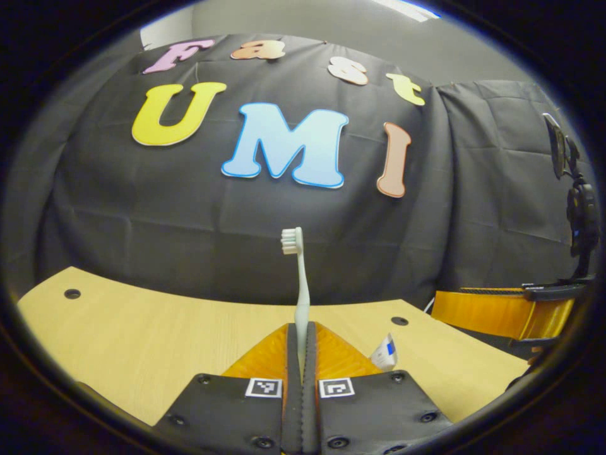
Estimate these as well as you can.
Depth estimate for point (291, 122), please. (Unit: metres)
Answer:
0.678 metres
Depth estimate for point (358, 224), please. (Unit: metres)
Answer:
0.746 metres
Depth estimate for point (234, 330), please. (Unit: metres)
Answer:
0.401 metres
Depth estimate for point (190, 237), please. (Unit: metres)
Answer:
0.604 metres
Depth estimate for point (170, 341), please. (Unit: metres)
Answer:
0.284 metres
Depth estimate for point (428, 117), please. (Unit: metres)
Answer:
0.809 metres
